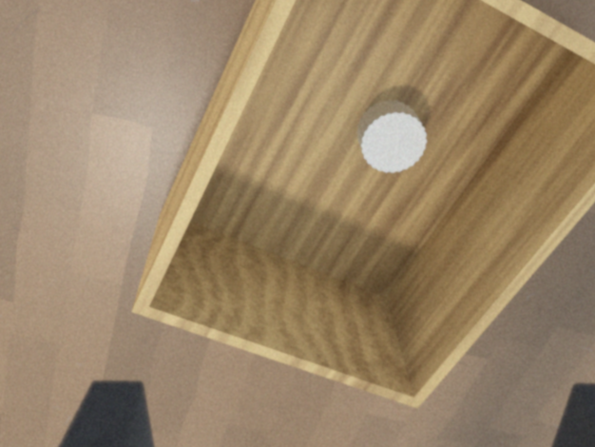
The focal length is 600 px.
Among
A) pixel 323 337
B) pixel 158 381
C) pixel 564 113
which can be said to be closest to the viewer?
pixel 564 113

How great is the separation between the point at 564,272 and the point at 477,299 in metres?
0.12

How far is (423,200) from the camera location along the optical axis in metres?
0.33

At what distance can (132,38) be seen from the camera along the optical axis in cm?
28.3

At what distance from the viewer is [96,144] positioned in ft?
1.02

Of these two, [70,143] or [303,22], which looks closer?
[303,22]

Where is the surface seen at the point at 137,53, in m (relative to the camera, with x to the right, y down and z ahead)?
(-0.077, -0.081, 0.287)

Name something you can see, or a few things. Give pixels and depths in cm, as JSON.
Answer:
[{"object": "bin", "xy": [353, 229], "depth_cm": 34.2}, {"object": "cap", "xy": [391, 136], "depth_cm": 29.4}]

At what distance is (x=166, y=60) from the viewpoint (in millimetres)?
289

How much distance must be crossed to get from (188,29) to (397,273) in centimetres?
18.2

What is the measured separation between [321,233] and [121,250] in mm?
116

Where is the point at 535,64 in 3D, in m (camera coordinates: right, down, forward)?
(0.117, -0.078, 0.297)

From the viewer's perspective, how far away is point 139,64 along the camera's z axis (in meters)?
0.29

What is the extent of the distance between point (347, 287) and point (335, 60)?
134 mm

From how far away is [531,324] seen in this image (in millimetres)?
391

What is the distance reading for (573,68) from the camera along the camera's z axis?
282 millimetres

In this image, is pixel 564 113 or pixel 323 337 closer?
pixel 564 113

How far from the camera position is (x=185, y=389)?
40.7 cm
